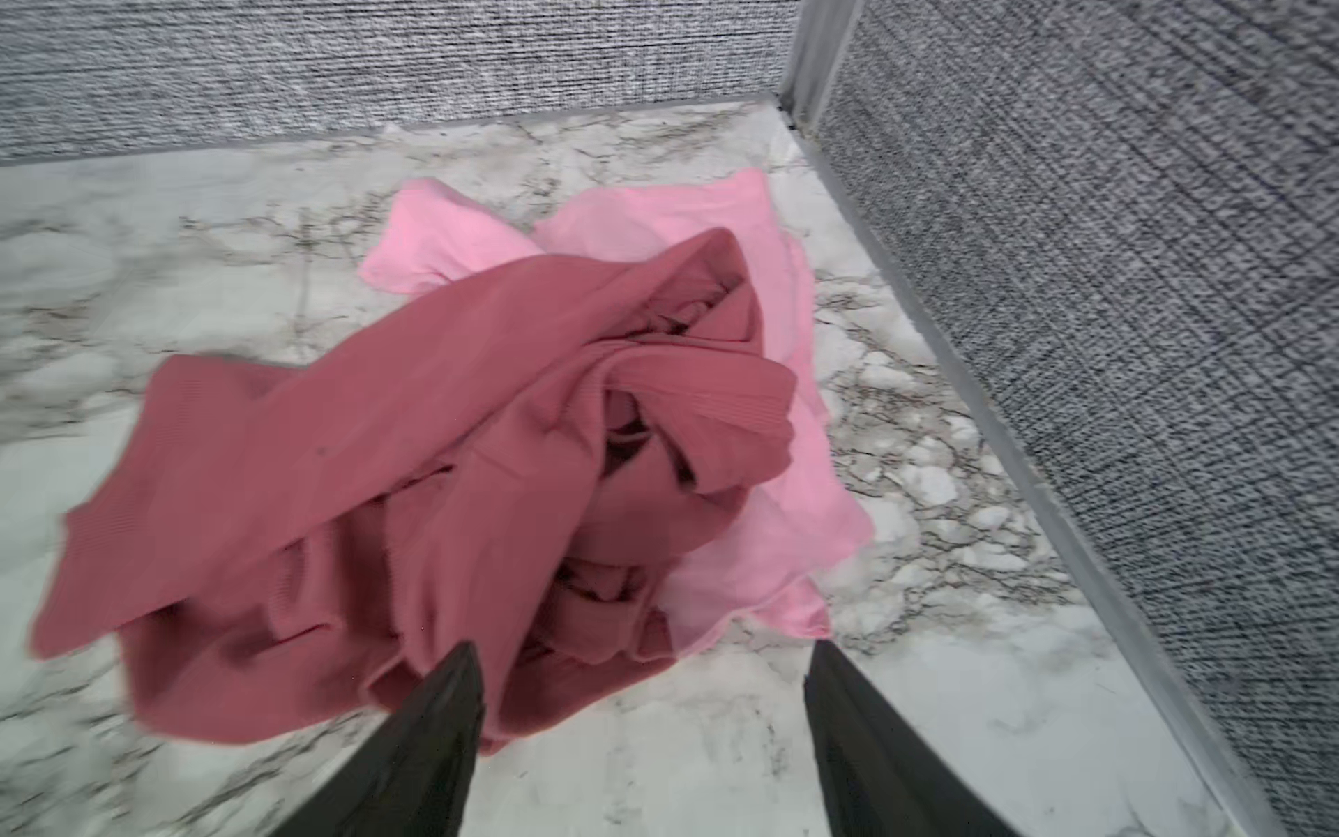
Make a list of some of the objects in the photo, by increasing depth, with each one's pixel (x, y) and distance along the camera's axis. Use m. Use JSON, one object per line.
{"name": "dark red cloth", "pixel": [513, 460], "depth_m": 0.145}
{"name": "pink cloth", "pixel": [801, 521], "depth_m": 0.227}

